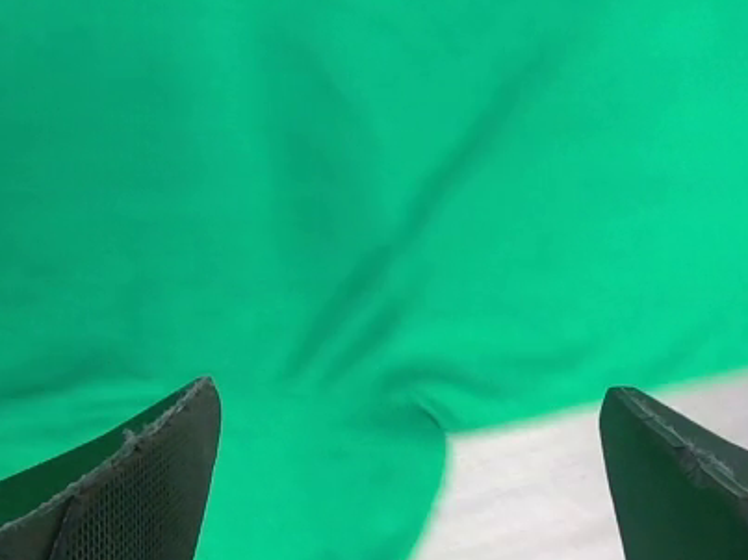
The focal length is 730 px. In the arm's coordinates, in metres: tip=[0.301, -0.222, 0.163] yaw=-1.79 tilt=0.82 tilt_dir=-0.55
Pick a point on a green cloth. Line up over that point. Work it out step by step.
Green cloth: at (416, 152)
Going straight down, the gripper lands at: (296, 319)
Error right in the image ~ 0.048 m
Error up in the image ~ 0.065 m
Image right, in the arm's axes = (cos(yaw), sin(yaw)) = (cos(-1.79), sin(-1.79)) = (-0.217, -0.976)
Image up, in the arm's axes = (-sin(yaw), cos(yaw)) = (0.976, -0.217)
Move = error right * image right + error up * image up = 0.048 * (-0.217, -0.976) + 0.065 * (0.976, -0.217) = (0.053, -0.061) m
New position = tip + move = (0.301, -0.222) + (0.053, -0.061) = (0.354, -0.283) m
Distance to move = sqrt(0.053**2 + (-0.061)**2) = 0.081 m
Lined up before the move (within 0.02 m)? 0.081 >= 0.02, so no
